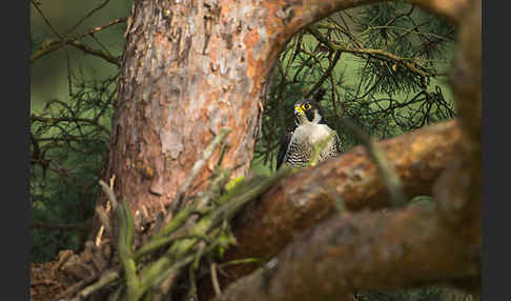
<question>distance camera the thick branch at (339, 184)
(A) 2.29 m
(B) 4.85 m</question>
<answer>A</answer>
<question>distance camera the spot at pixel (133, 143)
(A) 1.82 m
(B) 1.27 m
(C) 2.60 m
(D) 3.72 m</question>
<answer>C</answer>
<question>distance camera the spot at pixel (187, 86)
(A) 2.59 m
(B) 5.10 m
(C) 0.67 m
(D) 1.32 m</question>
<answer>A</answer>
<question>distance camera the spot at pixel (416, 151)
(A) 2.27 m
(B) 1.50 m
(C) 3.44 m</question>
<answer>A</answer>
